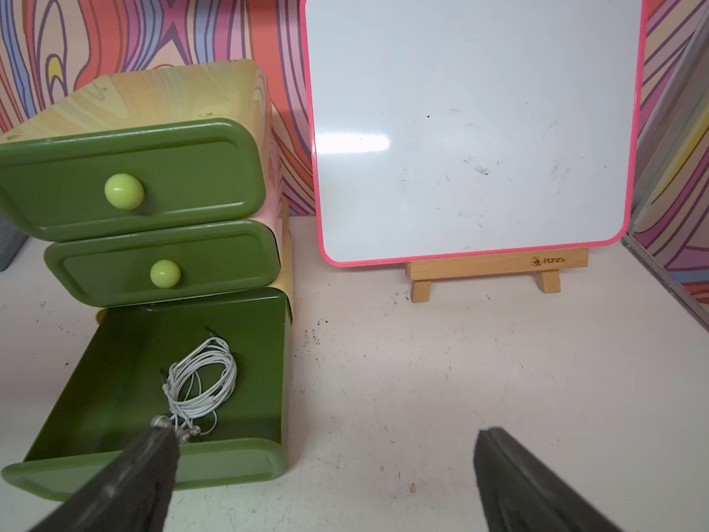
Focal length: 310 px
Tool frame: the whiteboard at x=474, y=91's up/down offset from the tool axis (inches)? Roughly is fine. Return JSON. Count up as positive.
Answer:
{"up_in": 4}
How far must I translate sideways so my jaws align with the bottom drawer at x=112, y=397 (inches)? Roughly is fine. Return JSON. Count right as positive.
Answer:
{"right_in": -9}
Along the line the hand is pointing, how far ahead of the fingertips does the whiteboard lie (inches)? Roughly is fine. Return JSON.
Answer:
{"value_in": 12}
